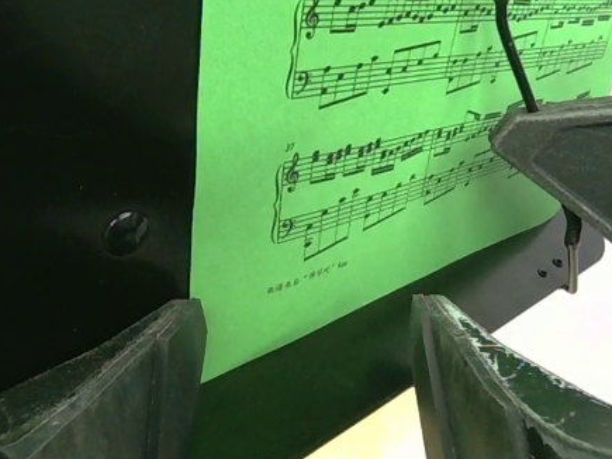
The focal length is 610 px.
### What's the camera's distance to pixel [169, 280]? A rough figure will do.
14 cm

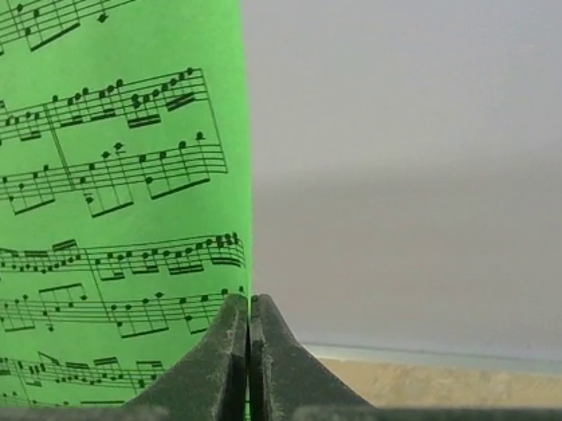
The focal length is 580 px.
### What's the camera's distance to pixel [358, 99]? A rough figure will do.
61 cm

